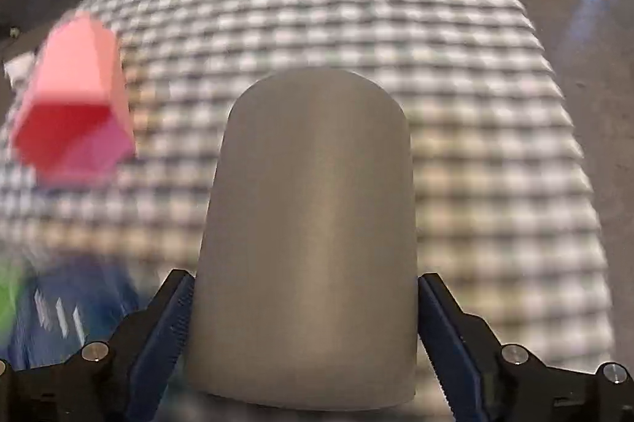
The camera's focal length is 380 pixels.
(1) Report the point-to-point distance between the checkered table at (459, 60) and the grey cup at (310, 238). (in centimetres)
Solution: Roughly 15.2 centimetres.
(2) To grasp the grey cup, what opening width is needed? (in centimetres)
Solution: Roughly 6.5 centimetres.
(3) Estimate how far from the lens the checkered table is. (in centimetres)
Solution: Roughly 19.3 centimetres.
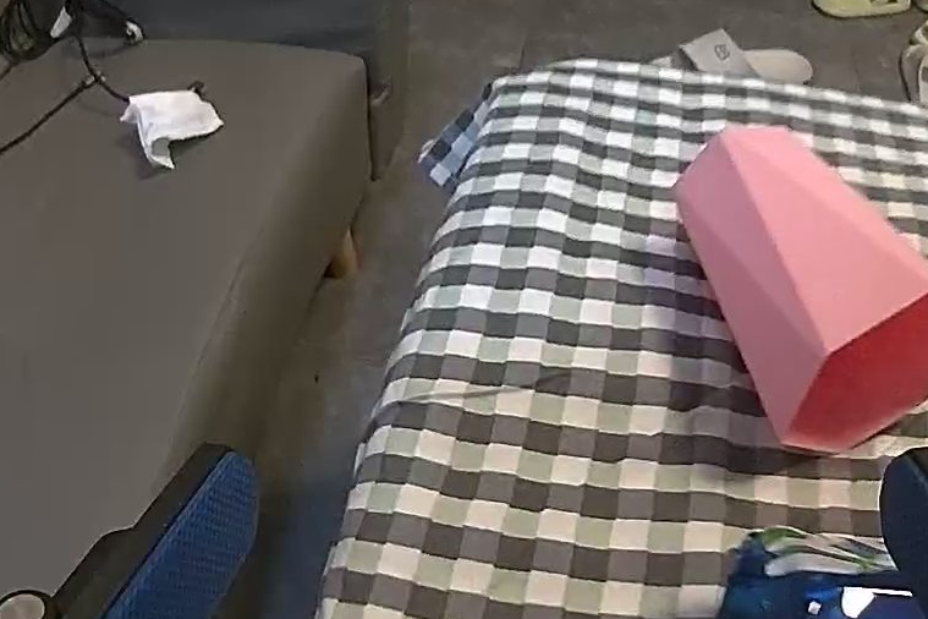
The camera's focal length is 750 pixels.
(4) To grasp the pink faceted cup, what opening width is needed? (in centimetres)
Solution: Roughly 5.8 centimetres.
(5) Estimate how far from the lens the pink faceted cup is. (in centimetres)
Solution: Roughly 18.8 centimetres.
